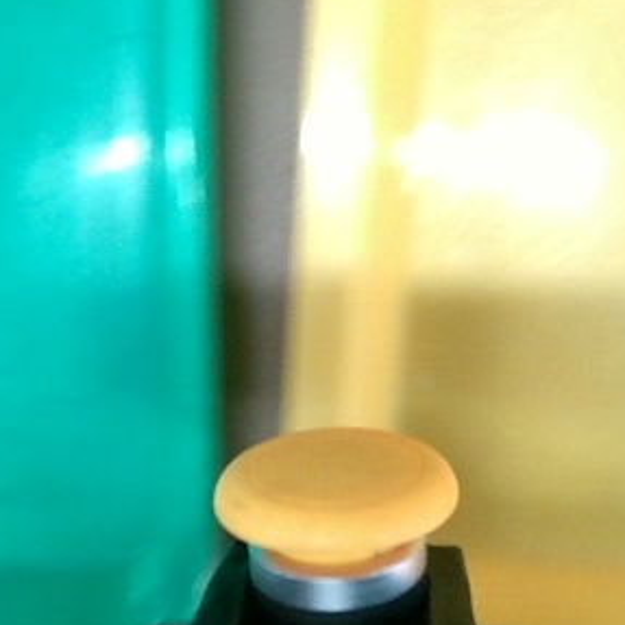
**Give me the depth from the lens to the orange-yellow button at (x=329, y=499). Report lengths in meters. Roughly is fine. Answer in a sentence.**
The range from the camera to the orange-yellow button at (x=329, y=499) is 0.13 meters.

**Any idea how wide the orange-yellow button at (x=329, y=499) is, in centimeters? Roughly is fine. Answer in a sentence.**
To grasp the orange-yellow button at (x=329, y=499), the gripper must open about 4 centimeters.

